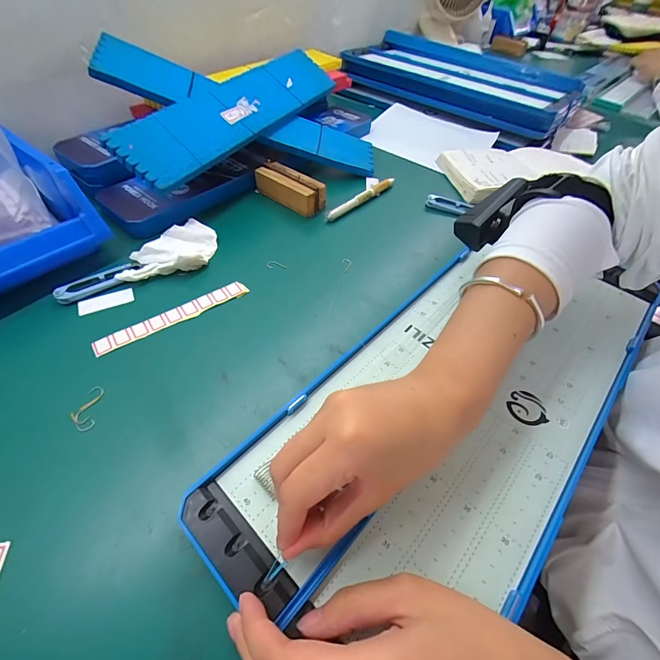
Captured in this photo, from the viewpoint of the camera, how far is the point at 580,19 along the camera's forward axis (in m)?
1.137

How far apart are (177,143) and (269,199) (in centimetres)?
12.3

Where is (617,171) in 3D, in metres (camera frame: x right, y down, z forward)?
(0.204, -0.113, 0.235)

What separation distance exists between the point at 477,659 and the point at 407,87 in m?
0.805

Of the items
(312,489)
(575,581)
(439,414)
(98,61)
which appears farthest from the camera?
(98,61)

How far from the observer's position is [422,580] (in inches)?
6.60

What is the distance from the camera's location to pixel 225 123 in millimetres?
400

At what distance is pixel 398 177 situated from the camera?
49.0 cm

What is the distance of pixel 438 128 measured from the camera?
2.023ft

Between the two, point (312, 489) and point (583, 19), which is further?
point (583, 19)

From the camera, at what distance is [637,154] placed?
0.757 ft

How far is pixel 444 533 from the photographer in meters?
0.203

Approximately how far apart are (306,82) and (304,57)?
0.058m

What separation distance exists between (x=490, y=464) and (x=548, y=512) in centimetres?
4.1

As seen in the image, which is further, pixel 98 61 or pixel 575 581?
pixel 98 61

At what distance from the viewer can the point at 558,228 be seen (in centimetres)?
23.2

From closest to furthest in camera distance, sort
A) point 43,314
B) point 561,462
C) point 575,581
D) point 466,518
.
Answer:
point 466,518
point 561,462
point 575,581
point 43,314

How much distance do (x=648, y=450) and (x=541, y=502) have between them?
0.274 feet

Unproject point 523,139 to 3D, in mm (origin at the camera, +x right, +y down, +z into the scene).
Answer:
(333, -328, 569)

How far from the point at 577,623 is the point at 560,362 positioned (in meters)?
0.199

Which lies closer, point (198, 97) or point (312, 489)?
point (312, 489)

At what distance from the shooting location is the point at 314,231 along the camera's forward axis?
1.374ft

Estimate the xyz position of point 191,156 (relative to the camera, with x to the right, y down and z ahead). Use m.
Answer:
(-0.151, -0.190, 0.361)
